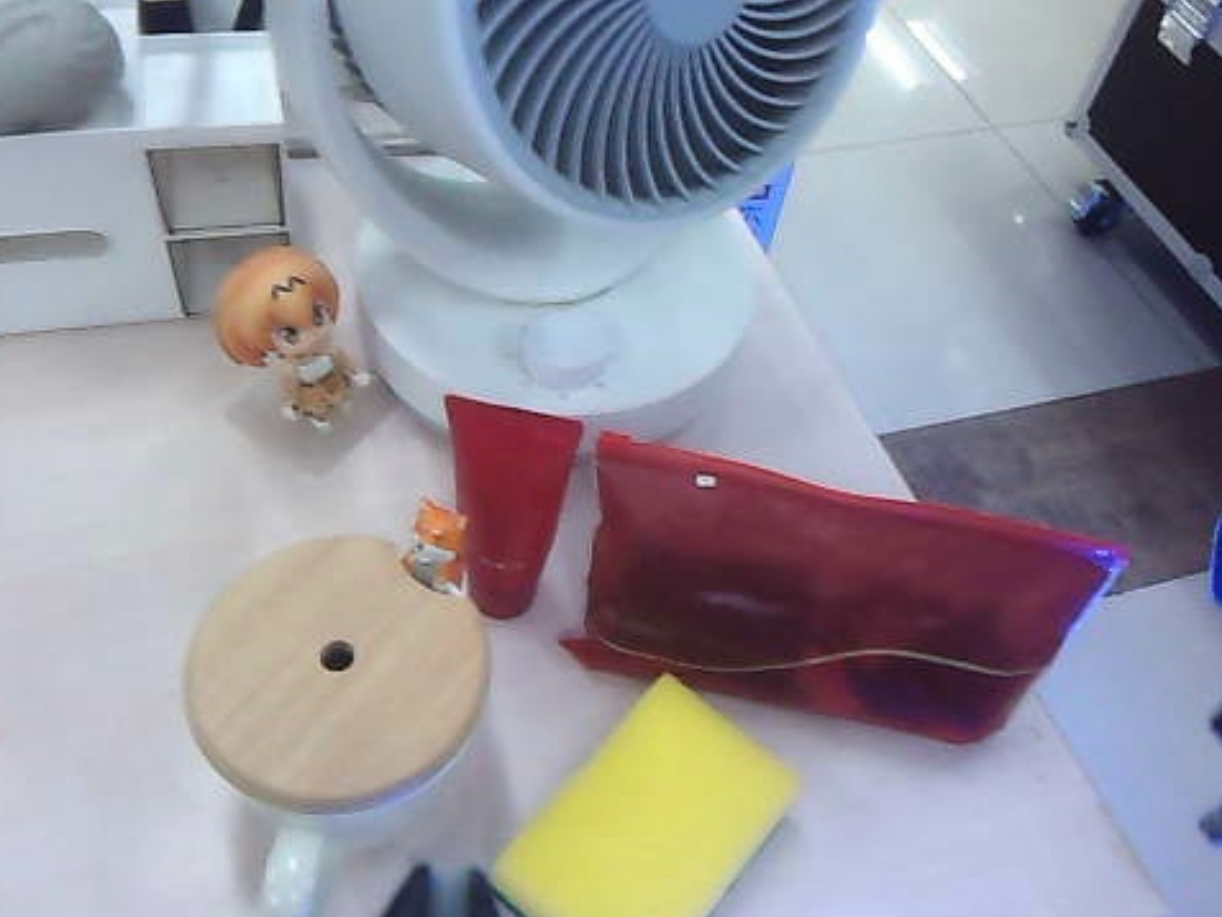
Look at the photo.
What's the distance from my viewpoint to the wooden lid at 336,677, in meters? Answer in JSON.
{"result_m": 0.401}

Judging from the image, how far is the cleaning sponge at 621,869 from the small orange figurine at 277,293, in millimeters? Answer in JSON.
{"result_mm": 272}

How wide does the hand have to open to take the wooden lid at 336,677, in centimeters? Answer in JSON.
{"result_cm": 10.1}

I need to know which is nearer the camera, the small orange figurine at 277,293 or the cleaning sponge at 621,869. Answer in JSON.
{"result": "cleaning sponge"}

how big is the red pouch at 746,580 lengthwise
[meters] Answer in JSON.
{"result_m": 0.186}

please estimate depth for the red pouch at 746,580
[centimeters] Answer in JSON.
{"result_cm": 46.8}

